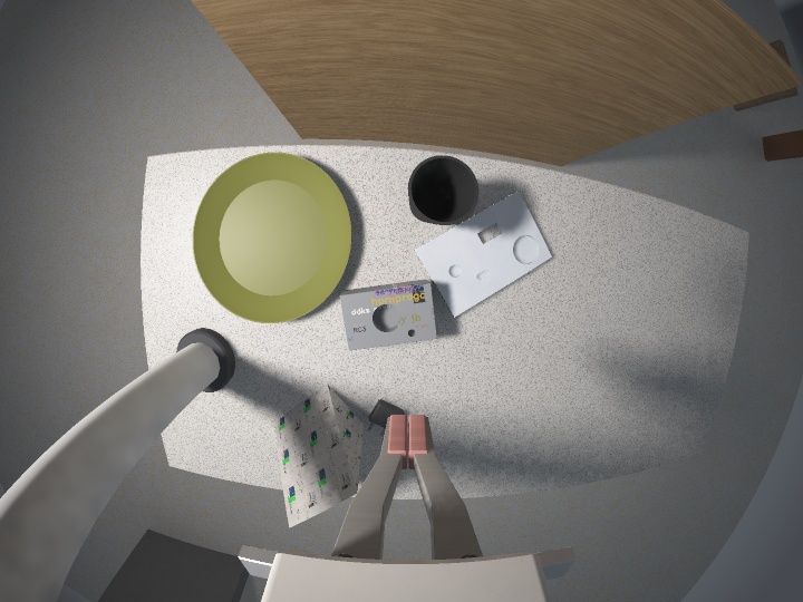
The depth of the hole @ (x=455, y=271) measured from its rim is 6 mm.
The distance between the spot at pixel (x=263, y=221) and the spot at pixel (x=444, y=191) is 226 mm.
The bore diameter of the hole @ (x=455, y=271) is 15 mm.
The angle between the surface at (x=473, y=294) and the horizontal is 0 deg.
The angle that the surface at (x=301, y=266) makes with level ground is 0 deg.
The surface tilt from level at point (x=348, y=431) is 90 deg.
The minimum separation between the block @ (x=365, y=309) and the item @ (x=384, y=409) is 86 mm.
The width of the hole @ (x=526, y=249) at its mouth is 38 mm.
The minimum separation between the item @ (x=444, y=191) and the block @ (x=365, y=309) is 66 mm.
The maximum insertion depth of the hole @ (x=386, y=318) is 17 mm.
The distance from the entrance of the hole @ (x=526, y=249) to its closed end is 8 mm.
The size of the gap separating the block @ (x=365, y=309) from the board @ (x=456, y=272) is 6 mm.
